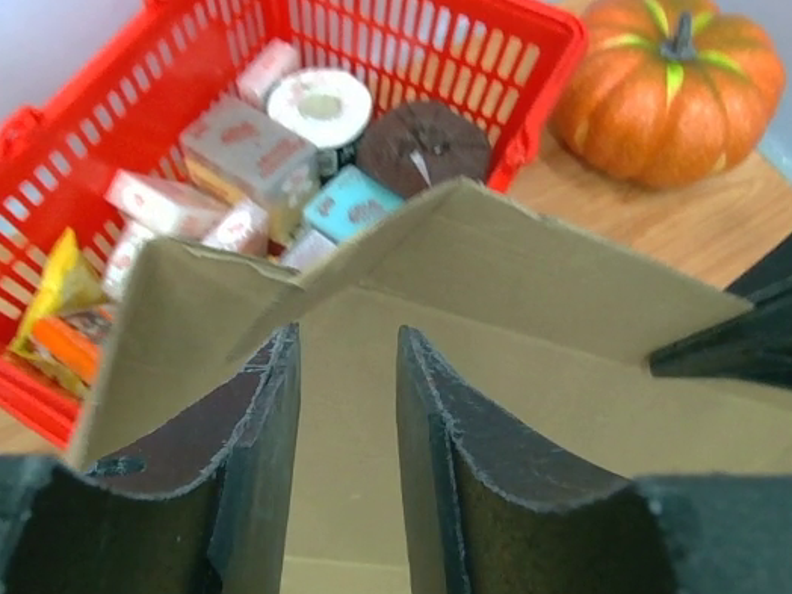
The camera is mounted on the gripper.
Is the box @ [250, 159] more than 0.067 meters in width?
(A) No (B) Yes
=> (B) Yes
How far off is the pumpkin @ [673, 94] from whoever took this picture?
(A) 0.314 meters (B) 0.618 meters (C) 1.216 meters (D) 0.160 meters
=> (B) 0.618 meters
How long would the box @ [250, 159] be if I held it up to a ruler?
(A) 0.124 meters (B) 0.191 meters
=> (A) 0.124 meters
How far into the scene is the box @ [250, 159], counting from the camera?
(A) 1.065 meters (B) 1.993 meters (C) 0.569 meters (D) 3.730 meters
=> (C) 0.569 meters
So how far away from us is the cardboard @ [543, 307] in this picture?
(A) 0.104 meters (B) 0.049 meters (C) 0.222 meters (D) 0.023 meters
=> (C) 0.222 meters
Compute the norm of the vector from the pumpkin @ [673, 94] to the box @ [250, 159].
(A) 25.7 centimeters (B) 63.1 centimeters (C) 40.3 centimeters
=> (C) 40.3 centimeters
